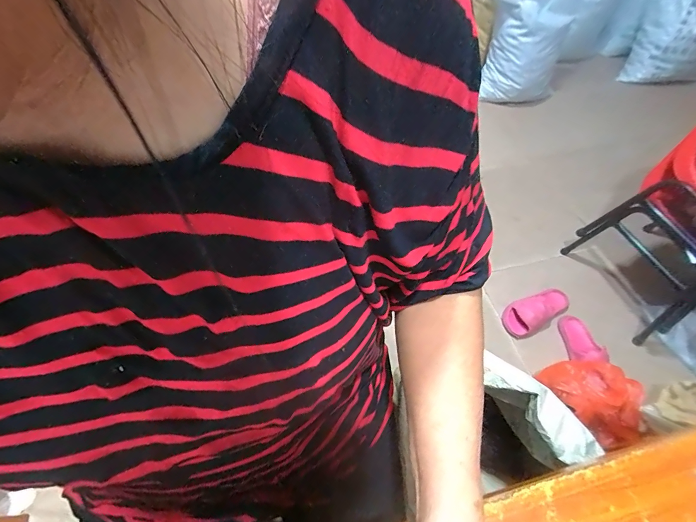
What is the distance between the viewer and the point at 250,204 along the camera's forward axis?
0.488 feet

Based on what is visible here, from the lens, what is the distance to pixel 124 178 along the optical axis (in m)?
0.134

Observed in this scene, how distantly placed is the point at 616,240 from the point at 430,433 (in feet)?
4.022

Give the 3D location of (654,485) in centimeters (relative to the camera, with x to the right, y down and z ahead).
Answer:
(27.2, 20.0, 29.6)

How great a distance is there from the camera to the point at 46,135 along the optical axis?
122 millimetres

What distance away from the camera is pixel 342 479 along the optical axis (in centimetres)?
37.3

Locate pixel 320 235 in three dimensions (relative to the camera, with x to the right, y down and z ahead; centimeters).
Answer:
(-1.4, -1.3, 16.8)

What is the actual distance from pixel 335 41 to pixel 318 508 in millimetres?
432

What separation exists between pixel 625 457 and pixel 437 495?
0.700ft

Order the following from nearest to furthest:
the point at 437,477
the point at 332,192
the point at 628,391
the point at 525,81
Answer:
the point at 332,192
the point at 437,477
the point at 628,391
the point at 525,81

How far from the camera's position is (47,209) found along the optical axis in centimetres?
12.9

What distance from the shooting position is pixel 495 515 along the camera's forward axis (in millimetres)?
283

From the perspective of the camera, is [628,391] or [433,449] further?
[628,391]

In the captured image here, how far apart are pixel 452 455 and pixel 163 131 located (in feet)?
0.850

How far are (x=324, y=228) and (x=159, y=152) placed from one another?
7.7 cm

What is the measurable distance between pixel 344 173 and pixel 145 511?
1.358 ft

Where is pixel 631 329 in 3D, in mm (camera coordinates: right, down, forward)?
(883, 212, 1038)

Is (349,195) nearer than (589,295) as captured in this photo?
Yes

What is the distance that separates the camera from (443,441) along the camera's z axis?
240mm

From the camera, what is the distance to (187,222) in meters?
0.146

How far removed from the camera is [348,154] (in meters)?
0.150

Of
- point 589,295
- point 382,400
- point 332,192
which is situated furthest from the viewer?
point 589,295

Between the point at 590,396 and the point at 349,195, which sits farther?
the point at 590,396
